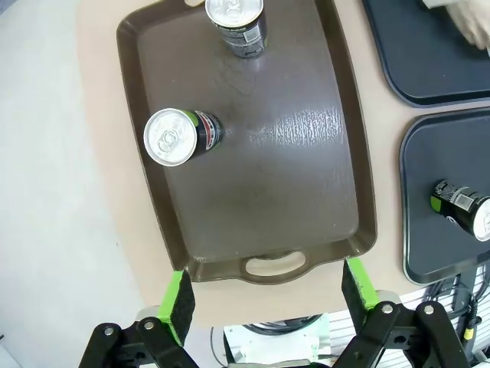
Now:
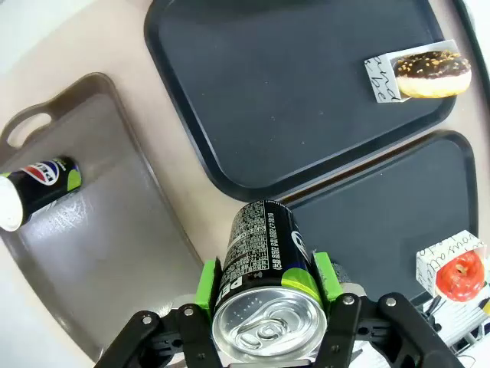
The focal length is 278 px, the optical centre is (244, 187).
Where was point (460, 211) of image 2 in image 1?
out of view
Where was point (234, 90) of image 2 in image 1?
[404, 23]
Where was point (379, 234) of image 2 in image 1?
[481, 170]
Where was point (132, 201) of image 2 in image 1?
[309, 77]
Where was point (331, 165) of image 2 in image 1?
[459, 99]
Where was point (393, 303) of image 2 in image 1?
on the gripper
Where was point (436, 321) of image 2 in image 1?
[477, 315]
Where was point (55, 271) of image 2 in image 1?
hidden
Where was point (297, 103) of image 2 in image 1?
[441, 48]
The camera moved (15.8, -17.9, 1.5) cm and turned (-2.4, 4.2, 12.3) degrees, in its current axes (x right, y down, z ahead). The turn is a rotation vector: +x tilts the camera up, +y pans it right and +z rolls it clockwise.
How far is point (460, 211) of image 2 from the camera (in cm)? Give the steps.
Same point in image 1: out of view, so can't triangulate
Depth ≈ 32.8 cm
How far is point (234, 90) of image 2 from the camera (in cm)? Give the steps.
Same point in image 1: (404, 23)
Lens distortion: too large to triangulate
Depth ≈ 28.1 cm
